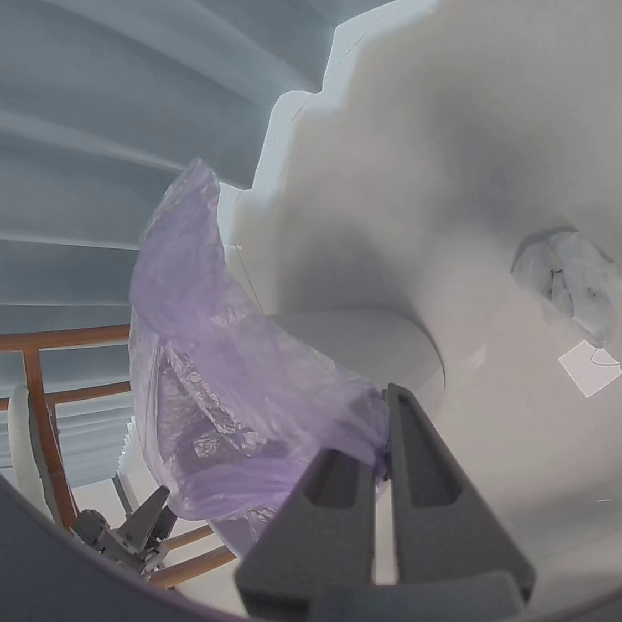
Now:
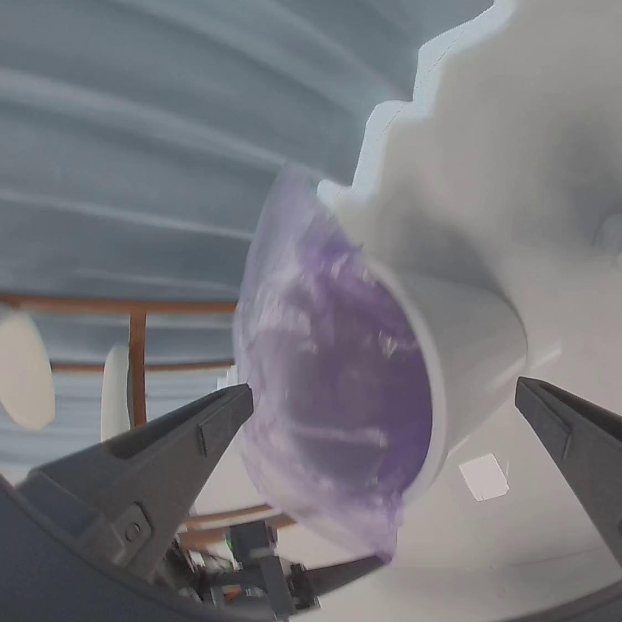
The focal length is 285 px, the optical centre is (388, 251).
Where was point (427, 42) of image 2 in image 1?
[343, 23]
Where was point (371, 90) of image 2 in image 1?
[275, 78]
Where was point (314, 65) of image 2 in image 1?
[206, 48]
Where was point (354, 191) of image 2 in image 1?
[255, 193]
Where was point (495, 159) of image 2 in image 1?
[410, 164]
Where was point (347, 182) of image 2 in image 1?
[246, 183]
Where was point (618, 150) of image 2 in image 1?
[551, 163]
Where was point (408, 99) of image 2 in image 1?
[317, 88]
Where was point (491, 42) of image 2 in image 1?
[416, 28]
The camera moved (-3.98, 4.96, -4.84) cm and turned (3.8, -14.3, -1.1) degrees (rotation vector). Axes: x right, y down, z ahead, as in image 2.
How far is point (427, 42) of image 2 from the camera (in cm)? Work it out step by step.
Match in image 1: (343, 23)
Lens distortion: too large to triangulate
Estimated depth: about 47.5 cm
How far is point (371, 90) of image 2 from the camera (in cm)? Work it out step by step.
Match in image 1: (275, 78)
Lens distortion: too large to triangulate
Estimated depth: about 48.3 cm
